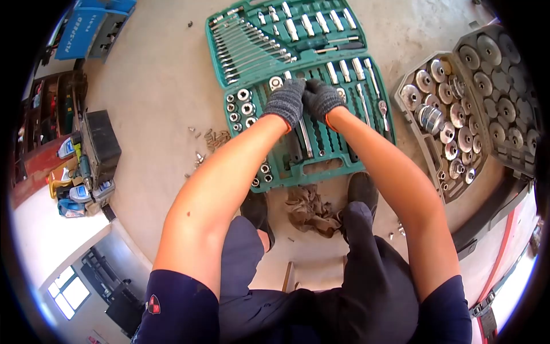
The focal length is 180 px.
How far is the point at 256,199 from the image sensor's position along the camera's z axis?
1.867 feet

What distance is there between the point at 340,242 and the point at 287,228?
0.213 m

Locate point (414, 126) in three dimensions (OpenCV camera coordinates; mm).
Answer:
(383, -143, 379)

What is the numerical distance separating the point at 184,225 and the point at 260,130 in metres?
0.201

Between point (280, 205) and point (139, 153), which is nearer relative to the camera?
point (280, 205)

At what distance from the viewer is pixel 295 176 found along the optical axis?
50.0cm

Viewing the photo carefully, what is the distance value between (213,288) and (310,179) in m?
0.389

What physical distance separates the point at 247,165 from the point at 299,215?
36.4cm

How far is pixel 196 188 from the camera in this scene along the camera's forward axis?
19.3 cm

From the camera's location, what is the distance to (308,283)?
725mm

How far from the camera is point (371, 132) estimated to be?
10.70 inches

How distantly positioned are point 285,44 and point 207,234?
0.517 m

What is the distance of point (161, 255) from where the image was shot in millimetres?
145

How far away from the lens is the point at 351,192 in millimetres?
492

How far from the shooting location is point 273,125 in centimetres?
31.2

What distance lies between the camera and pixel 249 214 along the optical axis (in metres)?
0.579

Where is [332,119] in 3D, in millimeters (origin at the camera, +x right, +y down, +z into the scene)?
(101, -110, 321)

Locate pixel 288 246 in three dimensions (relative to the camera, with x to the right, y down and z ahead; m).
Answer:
(0.032, 0.280, 0.666)

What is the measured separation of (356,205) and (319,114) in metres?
0.250
